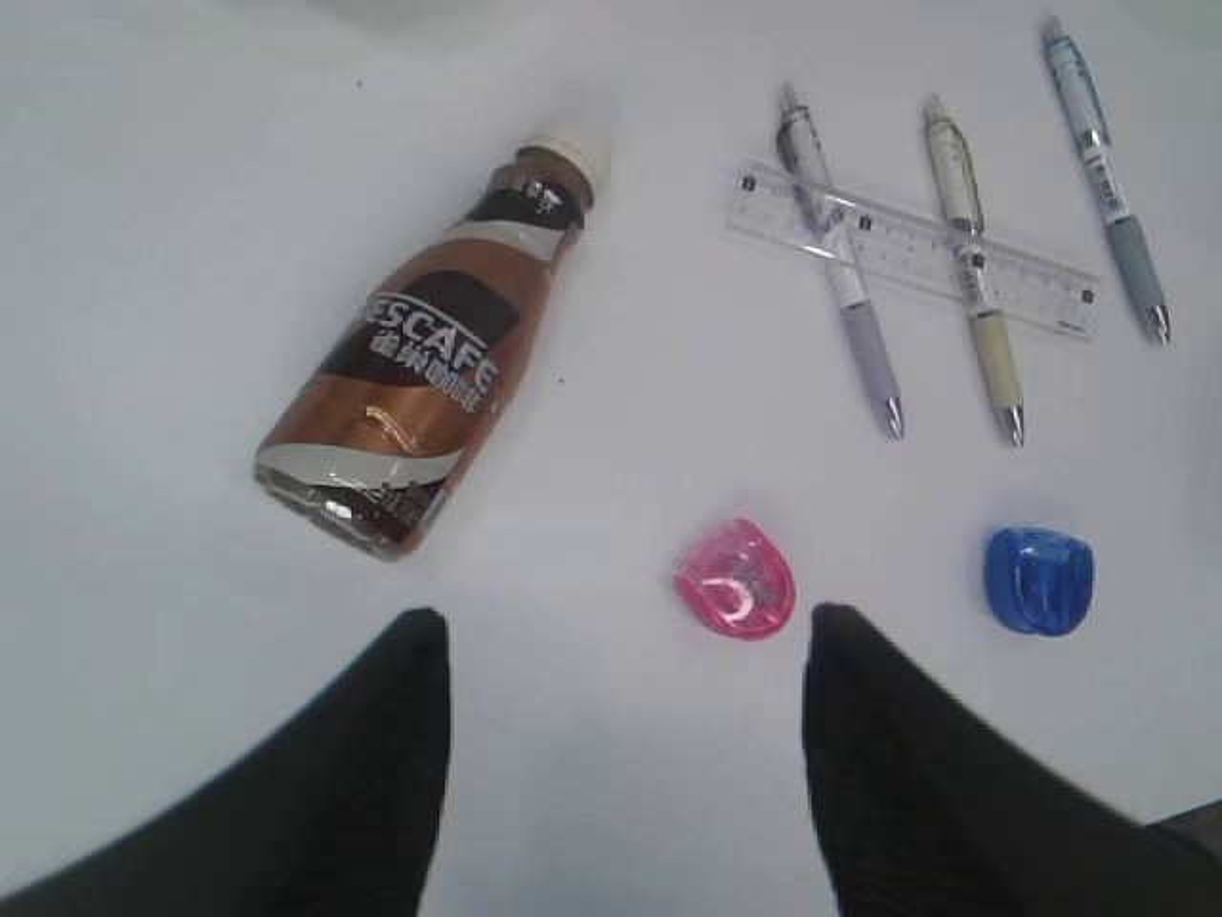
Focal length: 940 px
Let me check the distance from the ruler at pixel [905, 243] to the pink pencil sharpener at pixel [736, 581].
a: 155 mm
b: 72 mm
a
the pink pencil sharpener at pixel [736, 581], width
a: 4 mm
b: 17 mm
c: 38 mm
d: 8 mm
c
